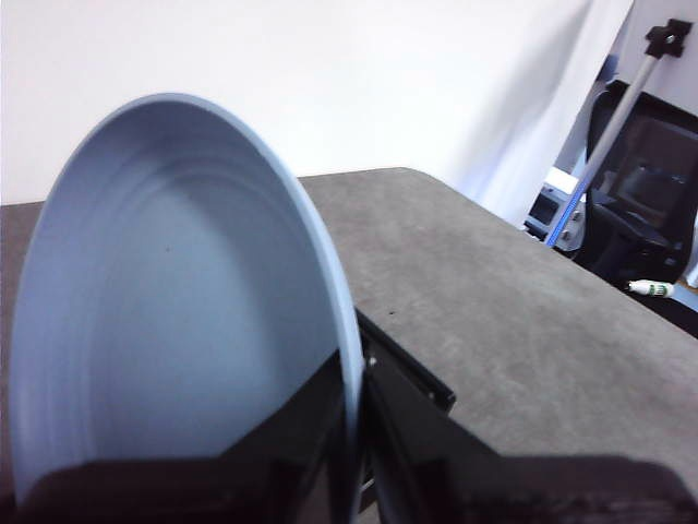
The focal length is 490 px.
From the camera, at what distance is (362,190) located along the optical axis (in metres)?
0.757

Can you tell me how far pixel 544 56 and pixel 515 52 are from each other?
122mm

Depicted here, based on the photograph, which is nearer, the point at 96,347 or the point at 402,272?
the point at 96,347

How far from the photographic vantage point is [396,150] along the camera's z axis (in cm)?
87.8

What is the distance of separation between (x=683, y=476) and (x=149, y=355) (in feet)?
1.486

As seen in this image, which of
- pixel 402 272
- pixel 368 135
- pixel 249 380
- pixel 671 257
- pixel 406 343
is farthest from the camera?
pixel 671 257

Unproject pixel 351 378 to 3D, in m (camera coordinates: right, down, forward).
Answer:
(-0.001, 0.025, 0.109)

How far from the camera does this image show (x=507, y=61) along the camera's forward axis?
96.3 cm

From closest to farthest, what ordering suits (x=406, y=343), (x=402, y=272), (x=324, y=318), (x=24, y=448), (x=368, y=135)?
1. (x=324, y=318)
2. (x=24, y=448)
3. (x=406, y=343)
4. (x=402, y=272)
5. (x=368, y=135)

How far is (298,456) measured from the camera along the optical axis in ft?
0.256

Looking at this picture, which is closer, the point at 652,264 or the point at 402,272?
the point at 402,272

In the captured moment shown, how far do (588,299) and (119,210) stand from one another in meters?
0.606

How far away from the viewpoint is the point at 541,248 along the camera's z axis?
0.754 metres

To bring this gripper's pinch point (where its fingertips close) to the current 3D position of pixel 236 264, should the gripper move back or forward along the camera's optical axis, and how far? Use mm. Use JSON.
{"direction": "forward", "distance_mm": 45}

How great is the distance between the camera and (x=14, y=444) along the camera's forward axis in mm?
196

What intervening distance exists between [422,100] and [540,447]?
619 millimetres

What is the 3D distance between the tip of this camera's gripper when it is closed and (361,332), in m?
0.214

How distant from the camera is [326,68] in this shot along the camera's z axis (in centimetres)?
67.3

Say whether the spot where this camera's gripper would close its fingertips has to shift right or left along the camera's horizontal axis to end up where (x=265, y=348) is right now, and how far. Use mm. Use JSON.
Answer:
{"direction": "left", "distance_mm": 31}

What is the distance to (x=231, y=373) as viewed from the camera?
174 millimetres

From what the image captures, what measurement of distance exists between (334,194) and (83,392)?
20.97 inches

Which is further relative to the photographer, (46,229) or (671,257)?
(671,257)

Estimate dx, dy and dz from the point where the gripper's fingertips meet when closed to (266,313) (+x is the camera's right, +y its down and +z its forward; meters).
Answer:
(-0.031, -0.009, 0.036)

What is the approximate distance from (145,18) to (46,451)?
1.422ft

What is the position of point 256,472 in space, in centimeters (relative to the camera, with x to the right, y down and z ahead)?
(-1.1, 2.3, 5.6)

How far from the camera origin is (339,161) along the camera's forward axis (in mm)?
792

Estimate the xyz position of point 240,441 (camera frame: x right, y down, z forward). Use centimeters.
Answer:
(-2.0, 3.0, 8.4)
